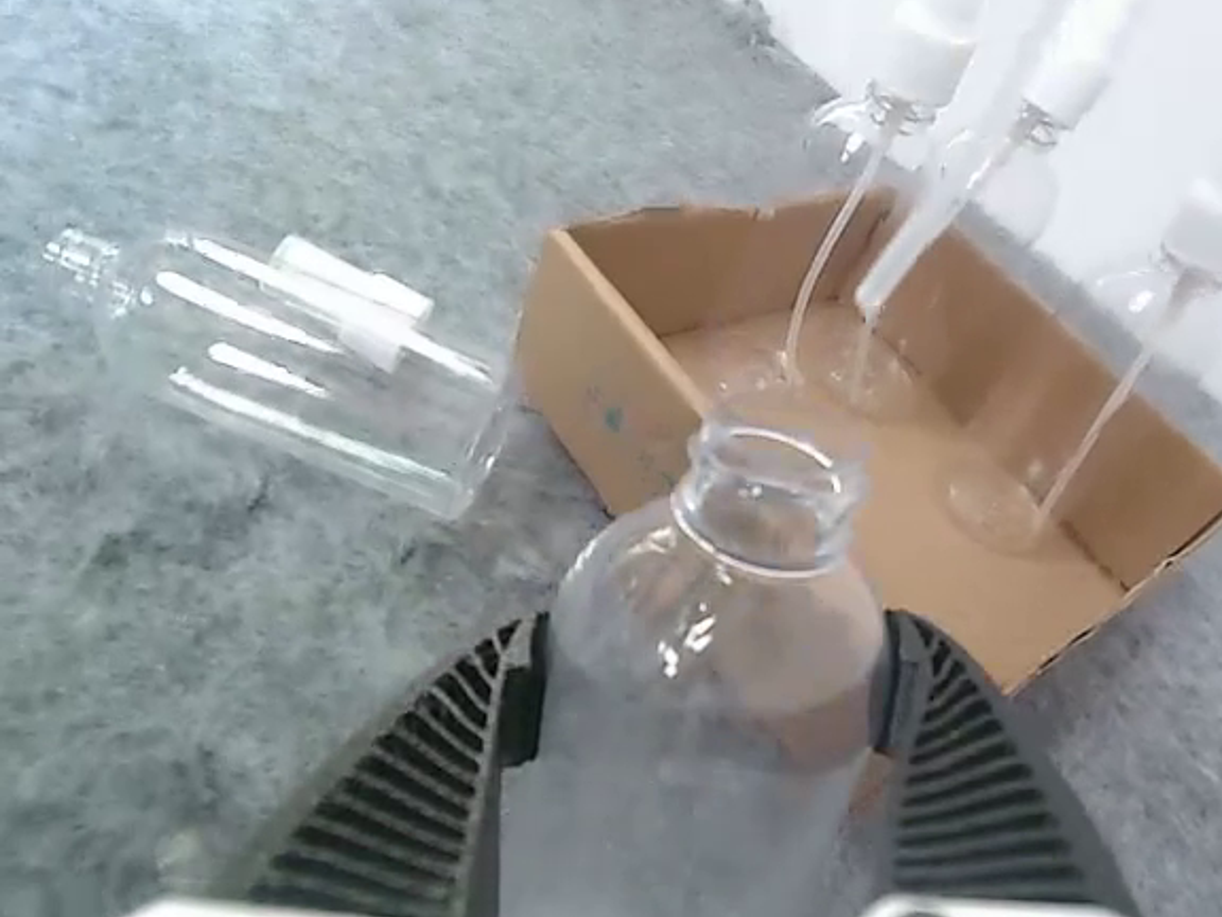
The bottle located at (308, 355) measures 6 cm across.
The longest visible dimension of the bottle located at (308, 355) is 13 cm.
Seen from the camera, the bottle located at (308, 355) lies at a depth of 26 cm.
The real-world distance between the cardboard box located at (652, 302) and the bottle located at (308, 355) is approximately 10 cm.
